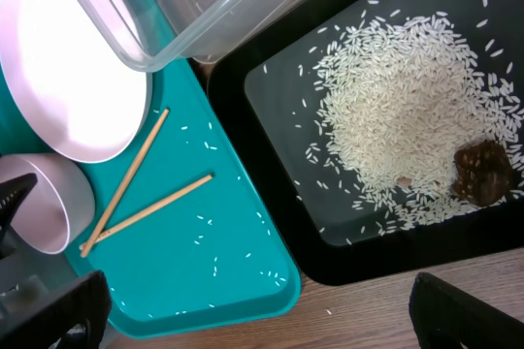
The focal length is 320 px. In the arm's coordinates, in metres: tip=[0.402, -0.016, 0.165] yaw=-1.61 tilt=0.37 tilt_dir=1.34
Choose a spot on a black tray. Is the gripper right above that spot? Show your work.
Black tray: pixel (516, 224)
Going straight down, the gripper lands at: (337, 147)
Gap right in the picture ≈ 0.123 m
Gap up in the picture ≈ -0.038 m
Picture right, in the arm's axes = (cos(yaw), sin(yaw)) = (cos(-1.61), sin(-1.61)) = (-0.039, -0.999)
Picture up, in the arm's axes = (-sin(yaw), cos(yaw)) = (0.999, -0.039)
Move = gap right × picture right + gap up × picture up = 0.123 × (-0.039, -0.999) + (-0.038) × (0.999, -0.039) = (-0.043, -0.121) m
New position = tip + move = (0.402, -0.016) + (-0.043, -0.121) = (0.359, -0.137) m
Length of the move = √((-0.043)² + (-0.121)²) = 0.128 m
Lined up (within 0.02 m)? 0.128 ≥ 0.02, so no
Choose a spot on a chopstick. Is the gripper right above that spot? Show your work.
Chopstick: pixel (147, 143)
Going straight down, the gripper lands at: (337, 147)
Gap right in the picture ≈ -0.180 m
Gap up in the picture ≈ -0.014 m
Picture right, in the arm's axes = (cos(yaw), sin(yaw)) = (cos(-1.61), sin(-1.61)) = (-0.039, -0.999)
Picture up, in the arm's axes = (-sin(yaw), cos(yaw)) = (0.999, -0.039)
Move = gap right × picture right + gap up × picture up = -0.180 × (-0.039, -0.999) + (-0.014) × (0.999, -0.039) = (-0.007, 0.180) m
New position = tip + move = (0.402, -0.016) + (-0.007, 0.180) = (0.395, 0.164) m
Length of the move = √((-0.007)² + 0.180²) = 0.180 m
Lined up (within 0.02 m)? 0.180 ≥ 0.02, so no
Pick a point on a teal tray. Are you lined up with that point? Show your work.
Teal tray: pixel (171, 299)
Going straight down, the gripper lands at: (337, 147)
Gap right in the picture ≈ -0.177 m
Gap up in the picture ≈ -0.206 m
Picture right, in the arm's axes = (cos(yaw), sin(yaw)) = (cos(-1.61), sin(-1.61)) = (-0.039, -0.999)
Picture up, in the arm's axes = (-sin(yaw), cos(yaw)) = (0.999, -0.039)
Move = gap right × picture right + gap up × picture up = -0.177 × (-0.039, -0.999) + (-0.206) × (0.999, -0.039) = (-0.199, 0.185) m
New position = tip + move = (0.402, -0.016) + (-0.199, 0.185) = (0.203, 0.169) m
Length of the move = √((-0.199)² + 0.185²) = 0.272 m
Lined up (within 0.02 m)? 0.272 ≥ 0.02, so no
